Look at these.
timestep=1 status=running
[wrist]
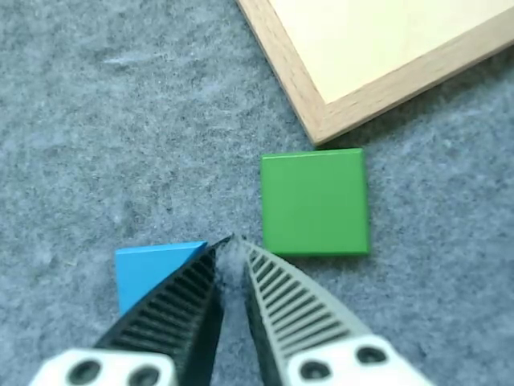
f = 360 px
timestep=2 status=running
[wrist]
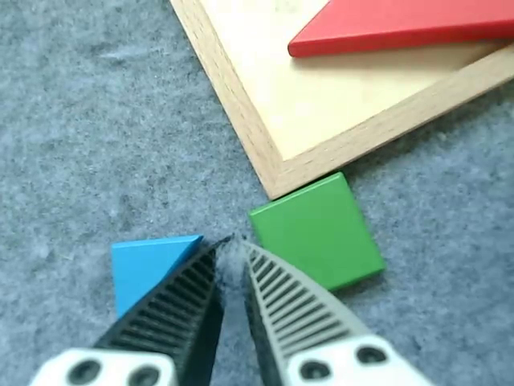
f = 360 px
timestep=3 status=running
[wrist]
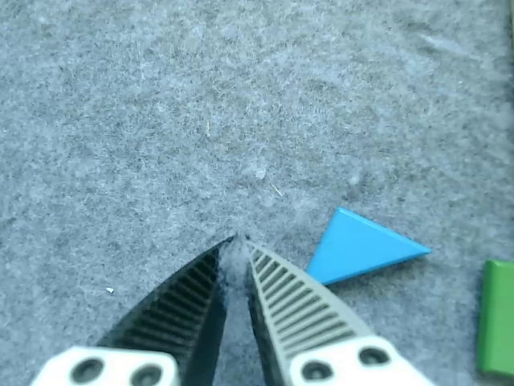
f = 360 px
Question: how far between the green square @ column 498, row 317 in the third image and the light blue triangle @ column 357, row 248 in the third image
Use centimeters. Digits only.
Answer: 4.7

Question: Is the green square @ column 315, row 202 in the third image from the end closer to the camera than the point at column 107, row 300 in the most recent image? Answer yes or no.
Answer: Yes.

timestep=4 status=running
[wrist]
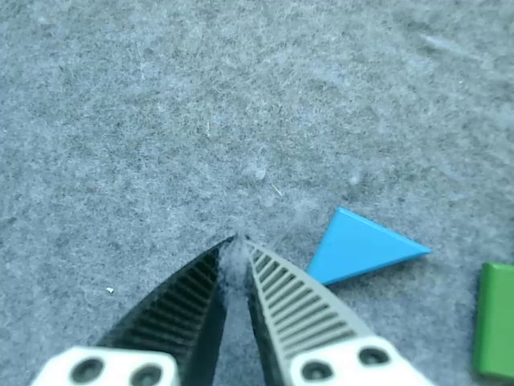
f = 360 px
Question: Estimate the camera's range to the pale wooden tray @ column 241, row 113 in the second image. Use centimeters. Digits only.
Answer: 12.9

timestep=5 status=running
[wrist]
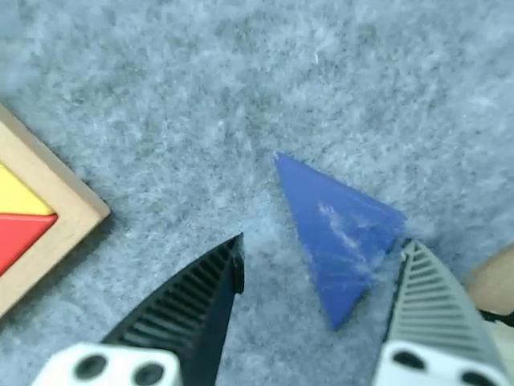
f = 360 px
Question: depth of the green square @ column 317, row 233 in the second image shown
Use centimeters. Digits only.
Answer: 12.0

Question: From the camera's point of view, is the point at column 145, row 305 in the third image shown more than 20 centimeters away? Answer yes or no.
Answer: No.

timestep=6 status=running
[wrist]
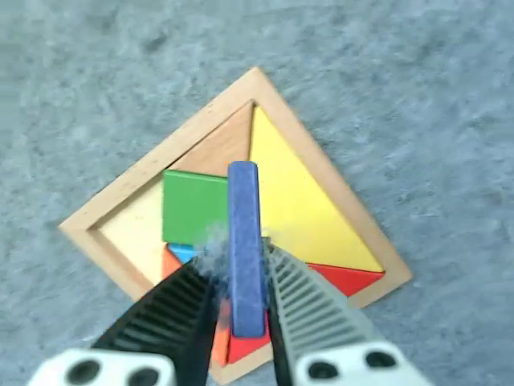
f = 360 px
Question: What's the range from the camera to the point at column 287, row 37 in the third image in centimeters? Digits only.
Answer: 15.4

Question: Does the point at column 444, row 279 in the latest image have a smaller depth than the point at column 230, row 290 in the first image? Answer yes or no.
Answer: No.

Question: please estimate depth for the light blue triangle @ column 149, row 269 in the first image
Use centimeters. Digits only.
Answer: 12.9

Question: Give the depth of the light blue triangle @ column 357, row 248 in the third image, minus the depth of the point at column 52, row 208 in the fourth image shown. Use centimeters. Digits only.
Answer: -3.8

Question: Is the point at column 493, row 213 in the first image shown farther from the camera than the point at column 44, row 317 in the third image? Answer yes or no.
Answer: No.

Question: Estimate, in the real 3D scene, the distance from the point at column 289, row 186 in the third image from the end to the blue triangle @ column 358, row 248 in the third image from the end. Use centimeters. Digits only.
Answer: 3.6

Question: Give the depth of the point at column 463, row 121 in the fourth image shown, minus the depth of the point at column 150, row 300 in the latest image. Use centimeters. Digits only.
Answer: 3.7

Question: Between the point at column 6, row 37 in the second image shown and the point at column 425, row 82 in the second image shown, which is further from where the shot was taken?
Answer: point at column 6, row 37 in the second image shown

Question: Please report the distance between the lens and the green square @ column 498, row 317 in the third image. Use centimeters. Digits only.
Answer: 11.4

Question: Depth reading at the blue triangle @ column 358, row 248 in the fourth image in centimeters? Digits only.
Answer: 12.5

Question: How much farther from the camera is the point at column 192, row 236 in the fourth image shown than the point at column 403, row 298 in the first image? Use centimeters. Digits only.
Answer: 2.5

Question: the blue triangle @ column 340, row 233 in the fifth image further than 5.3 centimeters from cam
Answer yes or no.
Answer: Yes.

